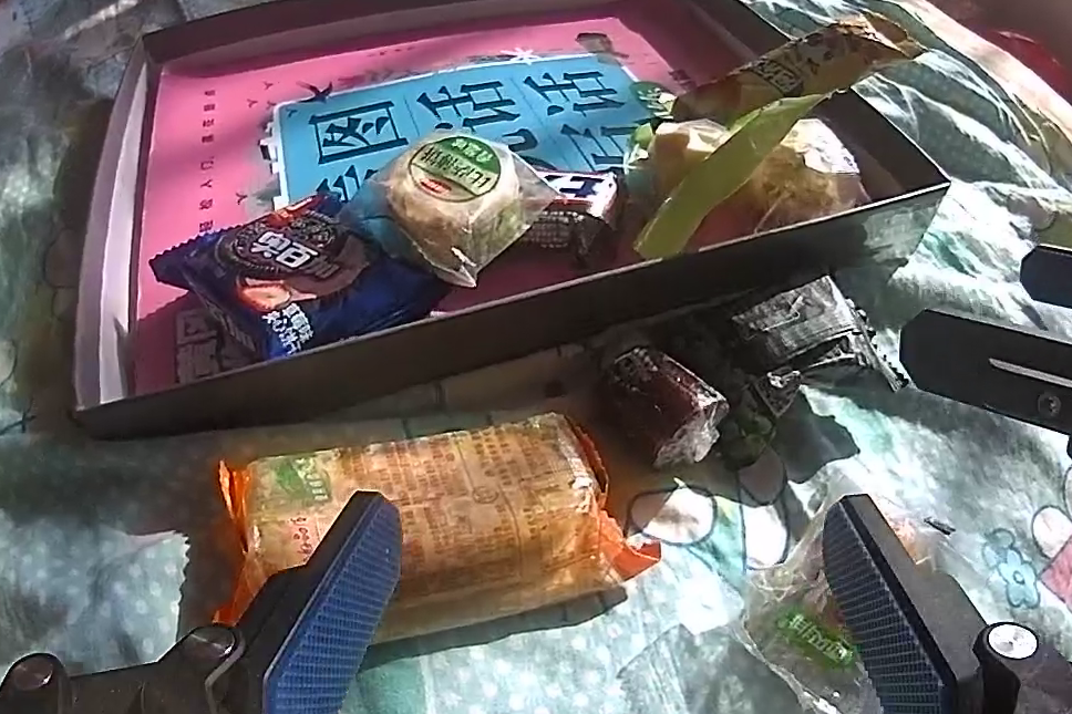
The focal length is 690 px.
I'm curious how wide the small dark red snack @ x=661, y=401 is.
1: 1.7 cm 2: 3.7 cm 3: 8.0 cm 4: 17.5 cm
2

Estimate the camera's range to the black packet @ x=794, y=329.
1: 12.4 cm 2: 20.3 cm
2

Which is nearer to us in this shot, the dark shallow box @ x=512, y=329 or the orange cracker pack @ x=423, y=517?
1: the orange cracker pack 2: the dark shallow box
1

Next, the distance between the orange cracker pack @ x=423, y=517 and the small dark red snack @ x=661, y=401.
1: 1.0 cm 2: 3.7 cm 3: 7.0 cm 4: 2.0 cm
3

